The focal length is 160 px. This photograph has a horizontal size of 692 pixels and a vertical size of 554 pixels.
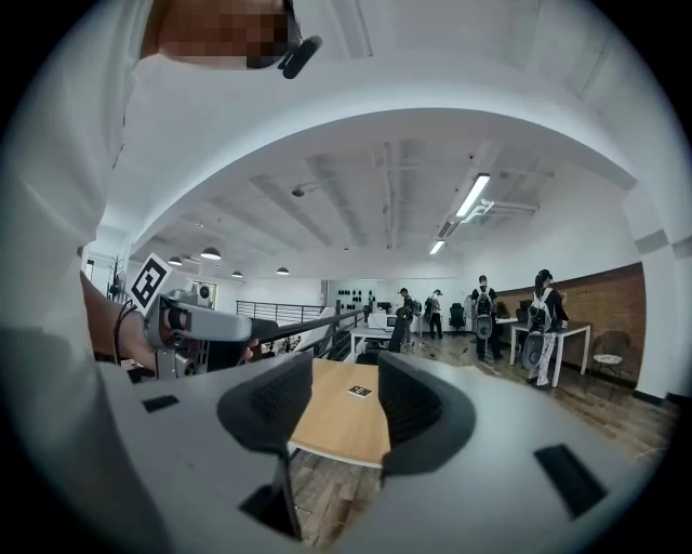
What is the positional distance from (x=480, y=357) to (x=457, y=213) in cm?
299.1

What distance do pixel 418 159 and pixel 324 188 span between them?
1.897 meters

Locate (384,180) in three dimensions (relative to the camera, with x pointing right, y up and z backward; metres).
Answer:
(0.738, 1.772, -2.773)

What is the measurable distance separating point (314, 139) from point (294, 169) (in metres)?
2.440

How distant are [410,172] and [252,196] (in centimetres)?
352.5

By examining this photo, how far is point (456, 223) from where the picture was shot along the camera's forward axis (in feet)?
9.642

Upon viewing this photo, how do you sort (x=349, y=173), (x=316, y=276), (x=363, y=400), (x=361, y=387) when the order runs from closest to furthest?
1. (x=363, y=400)
2. (x=361, y=387)
3. (x=349, y=173)
4. (x=316, y=276)

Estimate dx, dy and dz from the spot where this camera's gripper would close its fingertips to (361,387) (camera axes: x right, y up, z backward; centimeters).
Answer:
(9.5, -55.7, -65.9)

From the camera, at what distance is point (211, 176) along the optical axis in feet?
3.285

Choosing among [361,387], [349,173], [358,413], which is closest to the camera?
[358,413]

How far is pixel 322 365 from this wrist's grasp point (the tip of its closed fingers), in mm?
1171

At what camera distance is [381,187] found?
3181 mm

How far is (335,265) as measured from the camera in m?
6.232

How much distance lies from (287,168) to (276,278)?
451.3cm

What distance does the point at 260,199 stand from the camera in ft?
11.723

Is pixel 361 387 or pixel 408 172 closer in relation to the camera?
pixel 361 387

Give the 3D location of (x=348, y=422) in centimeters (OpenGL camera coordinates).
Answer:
(1.4, -58.2, -50.7)

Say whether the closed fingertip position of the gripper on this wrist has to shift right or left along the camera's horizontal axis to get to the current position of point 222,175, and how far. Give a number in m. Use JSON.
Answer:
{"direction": "left", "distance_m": 0.990}

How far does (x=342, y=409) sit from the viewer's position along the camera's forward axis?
1.939ft

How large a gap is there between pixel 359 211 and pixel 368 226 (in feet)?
2.921

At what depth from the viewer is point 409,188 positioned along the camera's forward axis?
9.985 feet

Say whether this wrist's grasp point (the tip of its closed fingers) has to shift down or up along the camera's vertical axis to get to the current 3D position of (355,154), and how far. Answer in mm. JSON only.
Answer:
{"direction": "up", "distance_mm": 2101}

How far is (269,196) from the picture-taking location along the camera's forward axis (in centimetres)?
344.7

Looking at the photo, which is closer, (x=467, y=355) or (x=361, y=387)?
(x=361, y=387)

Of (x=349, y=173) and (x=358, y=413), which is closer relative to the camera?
(x=358, y=413)

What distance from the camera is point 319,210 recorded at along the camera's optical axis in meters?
4.325

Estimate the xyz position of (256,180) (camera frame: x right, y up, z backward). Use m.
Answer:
(-1.888, 2.010, -2.945)
